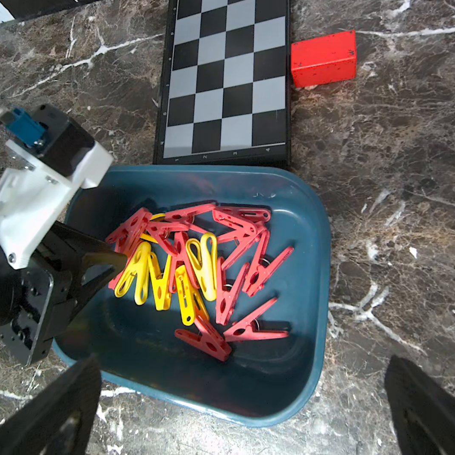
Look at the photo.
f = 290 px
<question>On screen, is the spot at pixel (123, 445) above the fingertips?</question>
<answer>no</answer>
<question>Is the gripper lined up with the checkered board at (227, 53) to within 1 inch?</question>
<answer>no</answer>
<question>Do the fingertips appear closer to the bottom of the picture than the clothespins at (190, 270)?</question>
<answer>yes</answer>
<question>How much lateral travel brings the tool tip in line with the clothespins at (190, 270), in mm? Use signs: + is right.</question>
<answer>-51</answer>
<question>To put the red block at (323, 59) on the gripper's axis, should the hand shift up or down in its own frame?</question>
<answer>up</answer>
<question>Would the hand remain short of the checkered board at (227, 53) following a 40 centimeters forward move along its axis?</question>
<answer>no</answer>
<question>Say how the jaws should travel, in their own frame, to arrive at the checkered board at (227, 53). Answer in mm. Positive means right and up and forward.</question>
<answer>[-16, 86, 274]</answer>
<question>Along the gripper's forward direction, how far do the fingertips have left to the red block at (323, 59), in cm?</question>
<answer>23.2</answer>
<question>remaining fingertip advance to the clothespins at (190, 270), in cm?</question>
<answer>16.2</answer>
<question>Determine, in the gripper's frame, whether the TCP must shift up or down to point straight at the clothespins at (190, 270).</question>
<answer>down</answer>
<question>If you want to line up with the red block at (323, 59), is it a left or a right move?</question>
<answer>right</answer>
